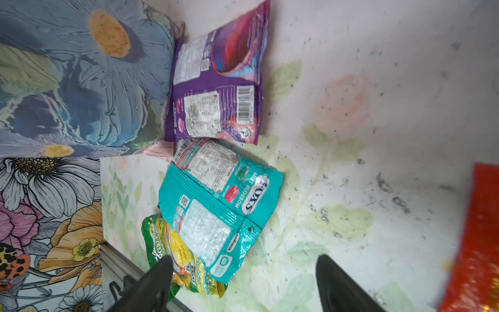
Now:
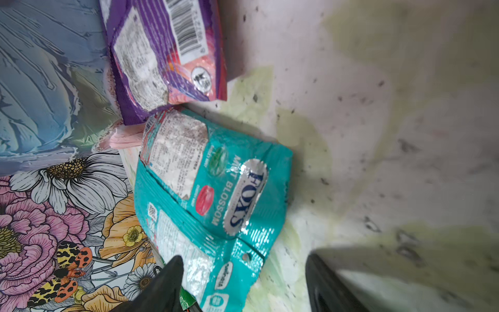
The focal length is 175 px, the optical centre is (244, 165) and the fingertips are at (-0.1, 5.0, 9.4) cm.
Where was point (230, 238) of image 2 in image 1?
[244, 216]
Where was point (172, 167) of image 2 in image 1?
[210, 173]
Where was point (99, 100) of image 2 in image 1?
[156, 121]
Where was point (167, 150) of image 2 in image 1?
[206, 163]
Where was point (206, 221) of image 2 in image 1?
[231, 205]
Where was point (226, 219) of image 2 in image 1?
[244, 205]
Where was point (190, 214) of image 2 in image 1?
[220, 201]
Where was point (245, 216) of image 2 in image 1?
[254, 204]
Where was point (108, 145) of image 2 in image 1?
[143, 151]
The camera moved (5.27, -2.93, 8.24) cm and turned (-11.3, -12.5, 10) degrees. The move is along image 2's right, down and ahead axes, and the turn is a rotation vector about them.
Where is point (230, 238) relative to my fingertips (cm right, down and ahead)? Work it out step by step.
In image 1: (244, 216)
Lens distortion: small
Corrected for the turn = (244, 216) rotated by (11.3, 12.5, -10) degrees = (288, 177)
Shift in y = 177 − 238 = -61 px
Pixels from centre = 177 − 165 = 12 px
Depth = (focal length × move down − pixels from centre × move ahead) / shift = (175 × (-2.93) − 12 × 8.24) / (-61) = (-512.75 − 98.88) / (-61) = -611.63 / (-61) = 10.0 cm
Right of the camera ≈ -0.8 cm
Down from the camera ≈ 3.9 cm
From the fingertips = (right, down, depth) − fingertips = (-0.8, 3.9, 10.0) − (-0.1, 5.0, 9.4) = (-0.7, -1.1, 0.6) cm
Between the fingers? maybe
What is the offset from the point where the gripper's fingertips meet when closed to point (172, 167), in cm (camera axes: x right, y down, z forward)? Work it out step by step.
In image 1: (210, 173)
Lens distortion: small
Corrected for the turn = (210, 173) rotated by (11.3, 12.5, -10) degrees = (247, 141)
Shift in x = 247 − 172 = 75 px
Pixels from centre = 247 − 244 = 3 px
Depth = (focal length × move right − pixels from centre × move ahead) / shift = (175 × 5.27 − 3 × 8.24) / 75 = (922.25 − 24.72) / 75 = 897.53 / 75 = 12.0 cm
Right of the camera = (x − centre x) × depth / focal length = (172 − 244) × 12.0 / 175 = -4.9 cm
Down from the camera = (y − centre y) × depth / focal length = (167 − 165) × 12.0 / 175 = 0.1 cm
From the fingertips = (right, down, depth) − fingertips = (-4.9, 0.1, 12.0) − (-0.1, 5.0, 9.4) = (-4.8, -4.9, 2.6) cm
Between the fingers? no
